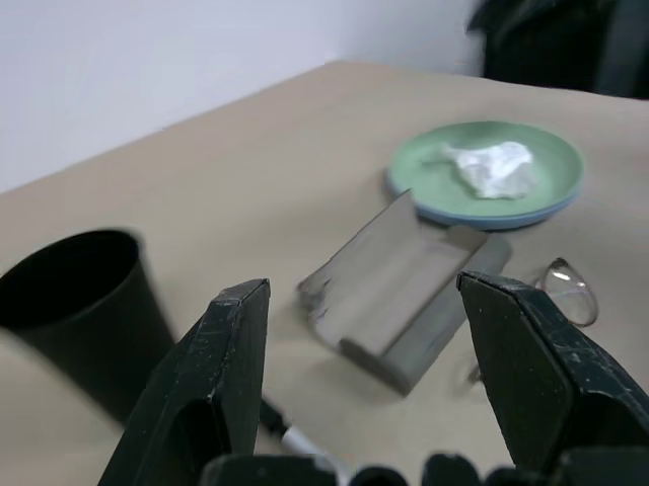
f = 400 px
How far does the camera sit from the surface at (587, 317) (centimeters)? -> 27.3 centimeters
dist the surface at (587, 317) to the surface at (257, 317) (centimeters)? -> 27.1 centimeters
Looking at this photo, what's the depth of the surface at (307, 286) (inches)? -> 11.9 inches
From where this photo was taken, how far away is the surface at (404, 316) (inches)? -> 11.1 inches
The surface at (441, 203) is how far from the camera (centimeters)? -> 39.2 centimeters
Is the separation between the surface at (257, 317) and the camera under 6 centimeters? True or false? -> false
